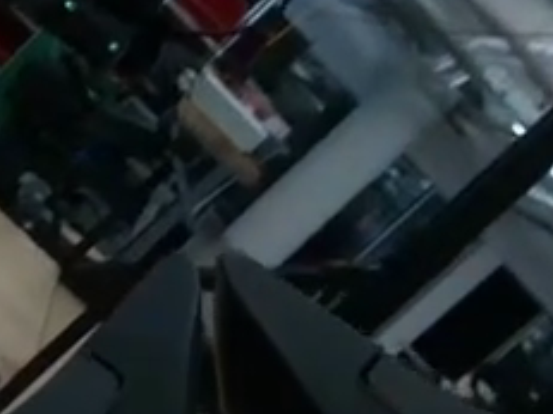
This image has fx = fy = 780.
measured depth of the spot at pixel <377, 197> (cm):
447
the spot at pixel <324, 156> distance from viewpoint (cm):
445
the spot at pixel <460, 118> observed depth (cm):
452
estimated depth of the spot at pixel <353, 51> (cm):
447
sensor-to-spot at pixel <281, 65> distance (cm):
445
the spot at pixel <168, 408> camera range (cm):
6
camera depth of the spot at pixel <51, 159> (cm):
74
